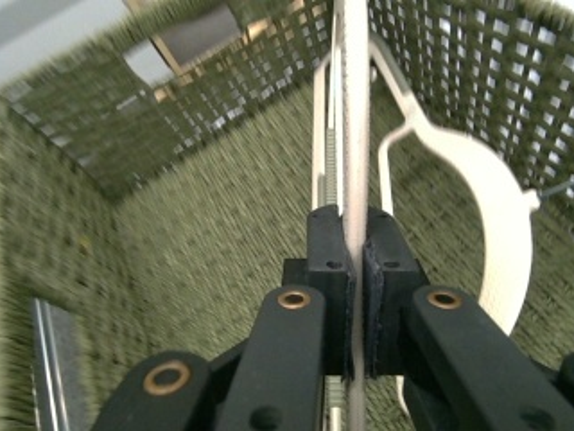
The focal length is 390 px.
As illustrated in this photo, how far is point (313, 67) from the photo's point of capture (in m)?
0.346

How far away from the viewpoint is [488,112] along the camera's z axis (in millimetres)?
227

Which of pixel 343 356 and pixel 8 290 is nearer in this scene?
pixel 343 356

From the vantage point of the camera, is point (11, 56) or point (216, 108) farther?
point (11, 56)

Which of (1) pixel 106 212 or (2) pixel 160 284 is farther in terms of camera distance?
(1) pixel 106 212

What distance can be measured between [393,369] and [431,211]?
18.4cm

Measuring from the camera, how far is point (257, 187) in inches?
11.95

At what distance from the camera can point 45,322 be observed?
17.7 centimetres

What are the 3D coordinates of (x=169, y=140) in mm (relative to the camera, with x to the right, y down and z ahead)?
(-97, -62, 330)

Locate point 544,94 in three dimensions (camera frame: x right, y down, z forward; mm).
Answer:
(123, -58, 178)

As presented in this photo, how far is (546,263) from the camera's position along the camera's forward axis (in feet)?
0.690

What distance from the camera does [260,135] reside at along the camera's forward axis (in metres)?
0.329

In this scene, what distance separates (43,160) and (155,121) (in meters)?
0.083

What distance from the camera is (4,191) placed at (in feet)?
0.670

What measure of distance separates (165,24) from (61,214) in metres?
0.143

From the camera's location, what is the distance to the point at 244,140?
1.089 feet

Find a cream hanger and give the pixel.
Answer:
(354, 135)

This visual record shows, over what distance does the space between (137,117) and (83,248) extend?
0.112 metres
